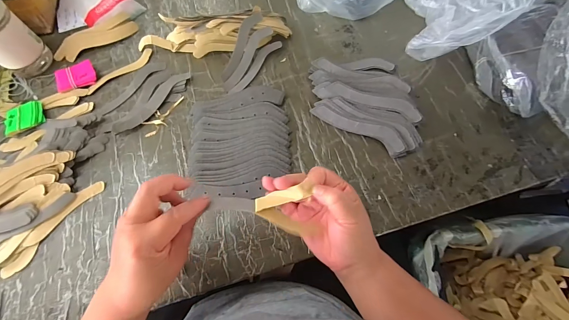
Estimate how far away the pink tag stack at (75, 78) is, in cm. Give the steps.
Opposite edges: (55, 83), (95, 70)
Physical size ≈ 8.1 cm
Apparent size = √((95 − 55)² + (83 − 70)²) = 42 px
Focal length ≈ 280 px
Depth = focal length × physical size ÷ apparent size = 280 × 8.1 ÷ 42 = 54.0 cm
